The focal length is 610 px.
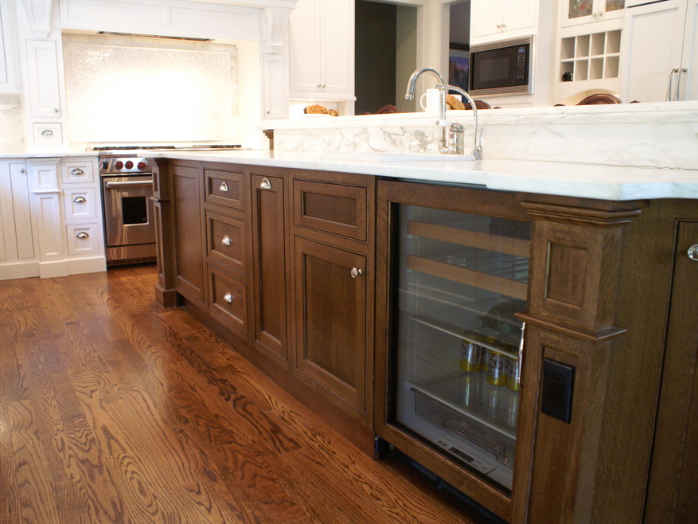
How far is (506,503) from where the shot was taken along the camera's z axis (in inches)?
55.0

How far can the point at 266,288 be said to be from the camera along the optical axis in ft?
8.24

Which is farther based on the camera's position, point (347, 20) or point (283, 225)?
point (347, 20)

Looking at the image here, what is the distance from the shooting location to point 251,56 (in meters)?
5.79

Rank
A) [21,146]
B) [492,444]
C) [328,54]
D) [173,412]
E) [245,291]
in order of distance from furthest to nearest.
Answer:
[328,54]
[21,146]
[245,291]
[173,412]
[492,444]

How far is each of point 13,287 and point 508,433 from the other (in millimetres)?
3981

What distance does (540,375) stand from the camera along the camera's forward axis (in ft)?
3.95

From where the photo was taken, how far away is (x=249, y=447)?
2.01 meters

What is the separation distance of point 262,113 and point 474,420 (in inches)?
185

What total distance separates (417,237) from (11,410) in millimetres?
1718

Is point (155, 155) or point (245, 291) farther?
point (155, 155)

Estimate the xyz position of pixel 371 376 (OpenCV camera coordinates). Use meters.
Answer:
(0.07, 0.35, 1.85)

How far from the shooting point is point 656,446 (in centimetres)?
127

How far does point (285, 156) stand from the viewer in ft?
8.93

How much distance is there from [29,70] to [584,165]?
434 centimetres

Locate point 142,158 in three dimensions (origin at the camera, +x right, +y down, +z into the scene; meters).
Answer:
(-1.67, -0.83, 4.93)

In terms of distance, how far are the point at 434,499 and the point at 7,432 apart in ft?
4.91

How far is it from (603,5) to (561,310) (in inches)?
168

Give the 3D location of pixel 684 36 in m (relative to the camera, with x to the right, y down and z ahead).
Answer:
(2.21, -1.49, 4.01)

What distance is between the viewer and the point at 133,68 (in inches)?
215

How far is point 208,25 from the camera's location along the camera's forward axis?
17.8 ft

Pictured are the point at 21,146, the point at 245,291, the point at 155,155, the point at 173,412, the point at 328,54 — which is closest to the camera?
the point at 173,412

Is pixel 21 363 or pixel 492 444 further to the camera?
pixel 21 363
